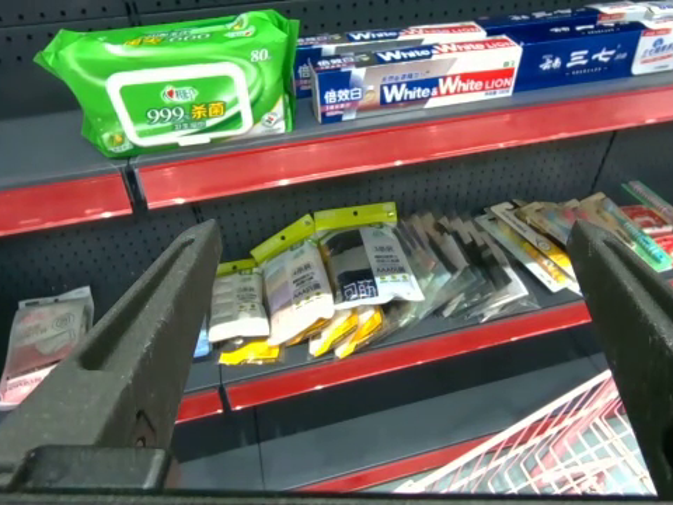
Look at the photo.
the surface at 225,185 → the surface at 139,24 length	321 mm.
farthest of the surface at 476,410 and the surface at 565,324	The surface at 476,410.
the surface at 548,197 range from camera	986 mm.
